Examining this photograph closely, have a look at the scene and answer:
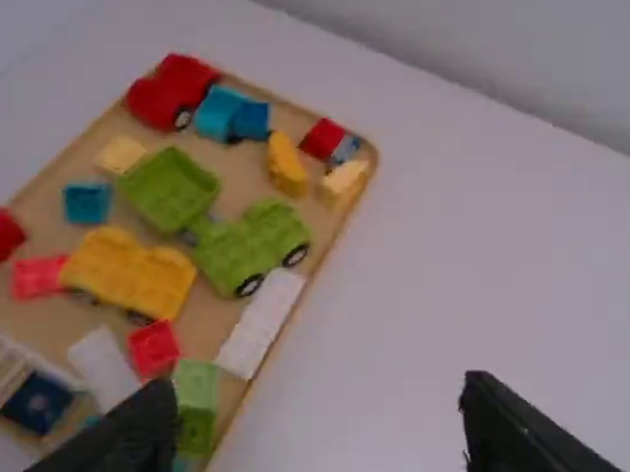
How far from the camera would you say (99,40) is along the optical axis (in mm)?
518

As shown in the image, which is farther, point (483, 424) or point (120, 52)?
point (120, 52)

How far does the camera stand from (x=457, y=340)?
38.8cm

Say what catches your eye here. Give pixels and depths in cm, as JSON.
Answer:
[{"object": "orange-yellow curved block", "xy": [285, 166], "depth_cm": 41.7}, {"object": "wooden tray", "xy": [233, 410], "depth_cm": 33.5}, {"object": "pale yellow block", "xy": [121, 157], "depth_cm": 41.7}]

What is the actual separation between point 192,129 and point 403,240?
23.9 centimetres

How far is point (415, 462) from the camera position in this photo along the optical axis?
0.34m

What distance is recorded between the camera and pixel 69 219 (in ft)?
1.27

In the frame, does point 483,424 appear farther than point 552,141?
No

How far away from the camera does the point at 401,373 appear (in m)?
0.37

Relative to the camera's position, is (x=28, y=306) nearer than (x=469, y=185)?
Yes

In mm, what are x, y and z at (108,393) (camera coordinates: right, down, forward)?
(-148, 114, 327)

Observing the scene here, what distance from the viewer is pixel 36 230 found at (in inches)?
15.43

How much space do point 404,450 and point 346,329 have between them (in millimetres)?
102

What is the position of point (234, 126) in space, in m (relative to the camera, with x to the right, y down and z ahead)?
(-0.079, -0.109, 0.449)

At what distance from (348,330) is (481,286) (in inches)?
5.25

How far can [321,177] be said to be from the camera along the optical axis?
0.45 meters

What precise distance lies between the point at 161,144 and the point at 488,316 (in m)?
0.35

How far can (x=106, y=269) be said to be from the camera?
35.5 cm
